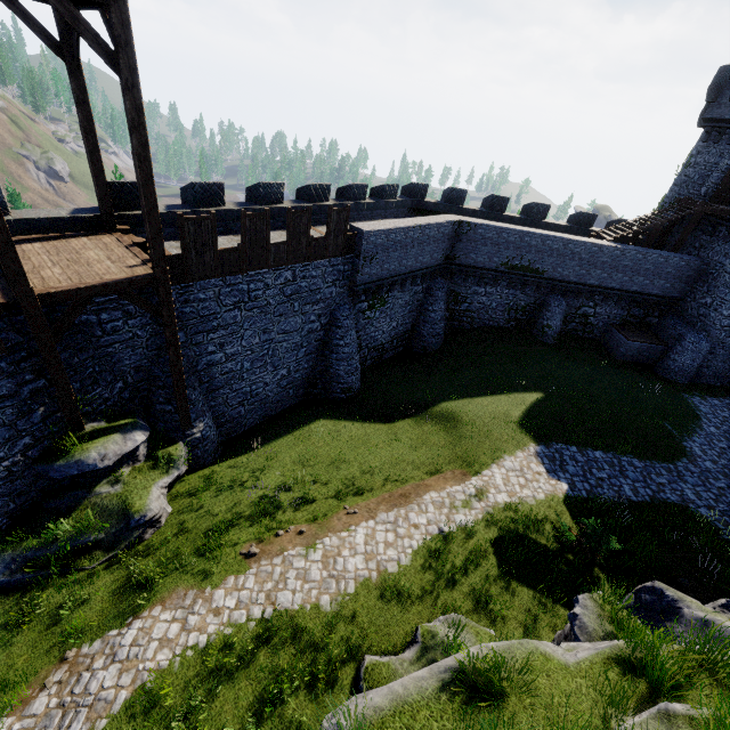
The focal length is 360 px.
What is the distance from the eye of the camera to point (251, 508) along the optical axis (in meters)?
12.7

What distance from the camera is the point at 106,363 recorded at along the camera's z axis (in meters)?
11.5

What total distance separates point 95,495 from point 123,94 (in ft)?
34.9

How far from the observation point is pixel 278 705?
26.3ft

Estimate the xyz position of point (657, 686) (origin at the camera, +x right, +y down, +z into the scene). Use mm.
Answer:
(4415, 4845, 5508)

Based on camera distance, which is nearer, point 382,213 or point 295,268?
point 295,268

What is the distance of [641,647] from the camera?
6.13 meters

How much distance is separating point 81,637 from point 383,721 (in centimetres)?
847

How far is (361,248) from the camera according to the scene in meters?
16.7

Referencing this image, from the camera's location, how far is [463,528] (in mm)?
12289

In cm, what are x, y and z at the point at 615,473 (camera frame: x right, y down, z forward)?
(1071, 466, 1562)

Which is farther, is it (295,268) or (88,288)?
(295,268)

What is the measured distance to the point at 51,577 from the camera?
10.0 m

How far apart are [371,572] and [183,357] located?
9.65 meters

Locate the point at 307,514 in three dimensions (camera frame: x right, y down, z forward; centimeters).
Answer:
(-200, 521, 1267)

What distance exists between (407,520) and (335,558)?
2.75 metres

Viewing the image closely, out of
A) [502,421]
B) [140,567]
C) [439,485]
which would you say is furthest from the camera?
[502,421]

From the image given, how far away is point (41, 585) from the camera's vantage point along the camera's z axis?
9.79m

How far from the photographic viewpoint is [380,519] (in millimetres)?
12172

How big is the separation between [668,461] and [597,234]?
15362mm

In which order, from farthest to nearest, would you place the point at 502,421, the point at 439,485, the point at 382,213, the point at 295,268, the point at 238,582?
the point at 382,213 → the point at 502,421 → the point at 295,268 → the point at 439,485 → the point at 238,582

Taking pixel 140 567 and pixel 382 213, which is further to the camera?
pixel 382 213

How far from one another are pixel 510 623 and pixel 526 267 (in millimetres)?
19729
